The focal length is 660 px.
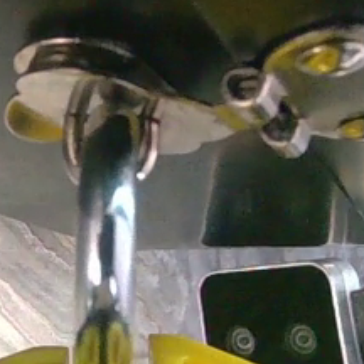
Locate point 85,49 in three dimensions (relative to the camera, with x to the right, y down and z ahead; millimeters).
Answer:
(-10, -14, 69)

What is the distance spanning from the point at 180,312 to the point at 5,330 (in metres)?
0.12

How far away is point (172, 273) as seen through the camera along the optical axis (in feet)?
0.86

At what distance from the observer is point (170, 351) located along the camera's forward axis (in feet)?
0.28

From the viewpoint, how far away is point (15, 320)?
17.1cm

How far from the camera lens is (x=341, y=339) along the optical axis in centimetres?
18.6

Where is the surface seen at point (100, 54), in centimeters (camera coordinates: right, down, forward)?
(-0.9, -1.4, 7.0)

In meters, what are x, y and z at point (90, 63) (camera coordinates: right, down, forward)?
(-0.010, -0.013, 0.069)

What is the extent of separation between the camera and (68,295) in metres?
0.19

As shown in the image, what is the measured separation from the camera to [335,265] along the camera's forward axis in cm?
19.2

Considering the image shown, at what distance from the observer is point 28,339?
6.94 inches

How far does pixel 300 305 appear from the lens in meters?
0.19

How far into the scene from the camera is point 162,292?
0.837 ft
